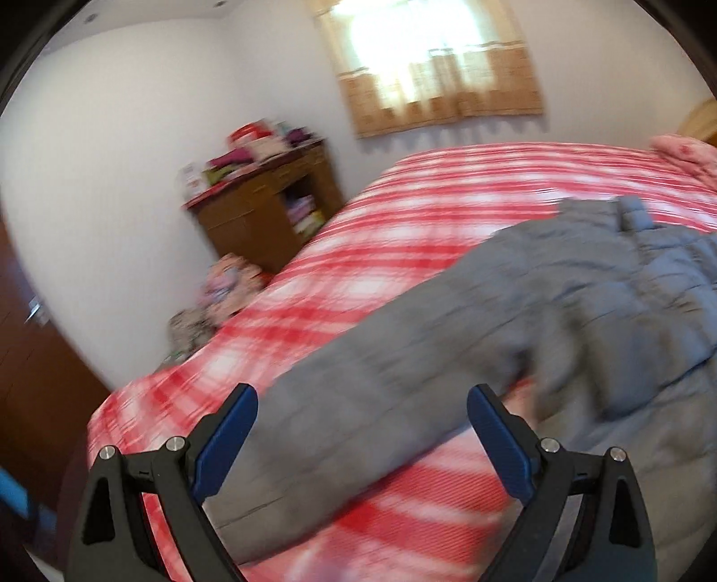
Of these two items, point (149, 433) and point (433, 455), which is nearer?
point (433, 455)

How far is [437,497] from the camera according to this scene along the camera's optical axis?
0.494ft

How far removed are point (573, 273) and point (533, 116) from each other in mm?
1916

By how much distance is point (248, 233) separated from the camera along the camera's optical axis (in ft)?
4.82

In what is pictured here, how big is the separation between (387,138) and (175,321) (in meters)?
1.97

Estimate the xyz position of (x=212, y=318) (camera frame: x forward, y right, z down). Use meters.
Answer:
(1.424, -0.860, 0.060)

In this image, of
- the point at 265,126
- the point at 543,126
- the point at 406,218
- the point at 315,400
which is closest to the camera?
the point at 315,400

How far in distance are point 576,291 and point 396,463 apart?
9.00 inches

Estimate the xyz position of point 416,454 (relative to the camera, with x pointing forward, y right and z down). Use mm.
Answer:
(171, 38, 103)

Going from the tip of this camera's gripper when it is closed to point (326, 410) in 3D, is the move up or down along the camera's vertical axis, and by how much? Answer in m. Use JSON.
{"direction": "down", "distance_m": 0.049}

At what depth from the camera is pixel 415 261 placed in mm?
384

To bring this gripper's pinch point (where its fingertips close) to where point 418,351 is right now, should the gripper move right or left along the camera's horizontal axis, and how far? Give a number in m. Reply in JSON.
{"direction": "right", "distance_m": 0.050}

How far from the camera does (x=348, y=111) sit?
68.26 inches

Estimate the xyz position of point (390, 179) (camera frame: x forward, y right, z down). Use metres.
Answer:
(0.829, 0.097, -0.421)

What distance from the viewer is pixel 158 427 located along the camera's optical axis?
10.69 inches

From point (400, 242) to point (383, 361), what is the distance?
0.851 ft

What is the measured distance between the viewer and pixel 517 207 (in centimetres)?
42.6

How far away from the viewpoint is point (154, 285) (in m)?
1.35

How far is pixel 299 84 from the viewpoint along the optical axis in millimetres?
1666

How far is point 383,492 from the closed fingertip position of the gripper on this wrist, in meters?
0.10

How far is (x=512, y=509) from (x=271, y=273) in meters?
1.67

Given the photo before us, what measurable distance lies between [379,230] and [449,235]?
148 millimetres

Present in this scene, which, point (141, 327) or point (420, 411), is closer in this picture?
point (420, 411)

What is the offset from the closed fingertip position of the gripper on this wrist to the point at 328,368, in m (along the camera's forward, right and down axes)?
(0.119, -0.031, 0.021)

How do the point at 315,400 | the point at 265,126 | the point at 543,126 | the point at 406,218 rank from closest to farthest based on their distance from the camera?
the point at 315,400 < the point at 406,218 < the point at 543,126 < the point at 265,126

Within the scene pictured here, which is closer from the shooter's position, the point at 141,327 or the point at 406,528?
the point at 406,528

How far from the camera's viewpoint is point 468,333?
0.746ft
